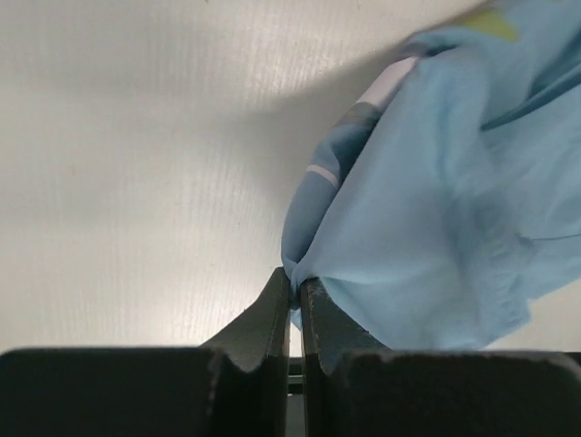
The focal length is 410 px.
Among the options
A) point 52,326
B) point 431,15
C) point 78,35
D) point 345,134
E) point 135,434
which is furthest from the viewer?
point 52,326

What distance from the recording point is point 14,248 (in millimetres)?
240

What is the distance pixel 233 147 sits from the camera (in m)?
0.24

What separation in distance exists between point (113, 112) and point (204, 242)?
9.3cm

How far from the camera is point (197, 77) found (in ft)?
0.73

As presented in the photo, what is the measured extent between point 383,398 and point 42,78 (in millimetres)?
237

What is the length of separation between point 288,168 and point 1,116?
0.509 ft

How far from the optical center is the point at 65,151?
8.84 inches

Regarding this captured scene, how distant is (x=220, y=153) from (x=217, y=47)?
2.28 inches

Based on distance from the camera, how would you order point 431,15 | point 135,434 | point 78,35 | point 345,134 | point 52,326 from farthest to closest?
1. point 52,326
2. point 431,15
3. point 78,35
4. point 345,134
5. point 135,434

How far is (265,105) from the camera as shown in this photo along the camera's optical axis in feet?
0.77

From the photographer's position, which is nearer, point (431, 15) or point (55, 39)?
point (55, 39)

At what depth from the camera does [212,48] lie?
0.22 metres

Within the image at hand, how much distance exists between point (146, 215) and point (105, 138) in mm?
50

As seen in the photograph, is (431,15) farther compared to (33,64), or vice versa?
(431,15)

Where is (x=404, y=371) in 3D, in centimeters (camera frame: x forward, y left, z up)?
(3.2, -0.9, -1.2)

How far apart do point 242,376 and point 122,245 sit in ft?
0.76

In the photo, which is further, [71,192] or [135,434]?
[71,192]

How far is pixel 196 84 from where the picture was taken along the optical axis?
0.733 ft

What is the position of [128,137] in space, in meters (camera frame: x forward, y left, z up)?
(0.228, 0.090, 0.045)

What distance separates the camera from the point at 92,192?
9.30 inches

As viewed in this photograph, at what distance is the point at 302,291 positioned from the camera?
120 mm

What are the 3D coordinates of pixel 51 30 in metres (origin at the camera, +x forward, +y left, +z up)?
(0.201, 0.117, 0.091)
